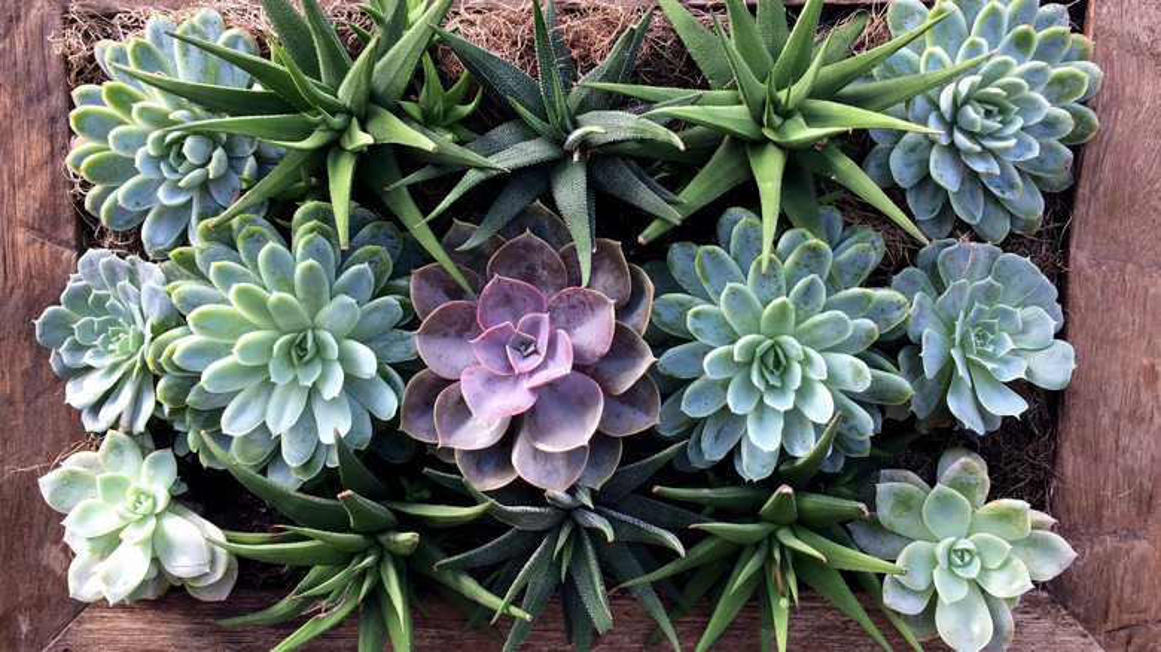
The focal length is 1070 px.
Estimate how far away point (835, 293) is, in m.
0.420
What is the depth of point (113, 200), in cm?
44.6
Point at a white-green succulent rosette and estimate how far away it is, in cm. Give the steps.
Position in the image: (285, 340)
Edges: (207, 462), (359, 209)
Size in pixels = √((359 - 207)² + (462 - 209)²) = 295 px
Actual size ≈ 11.4 cm
Distance from the camera = focal length · actual size / size in pixels = 1070 · 11.4 / 295 = 41.3 cm
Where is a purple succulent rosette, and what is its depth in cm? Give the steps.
Position in the image: (532, 360)
Edges: (520, 477), (549, 215)
Size in pixels = √((549 - 520)² + (477 - 215)²) = 264 px
Actual size ≈ 10.0 cm
Distance from the camera = focal length · actual size / size in pixels = 1070 · 10.0 / 264 = 40.5 cm
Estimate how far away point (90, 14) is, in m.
0.469
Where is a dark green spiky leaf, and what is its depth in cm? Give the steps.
Position in the image: (283, 494)
Edges: (201, 439), (344, 529)
Size in pixels = √((344 - 201)² + (529 - 439)²) = 169 px
Actual size ≈ 6.4 cm
Distance from the camera = focal length · actual size / size in pixels = 1070 · 6.4 / 169 = 40.5 cm
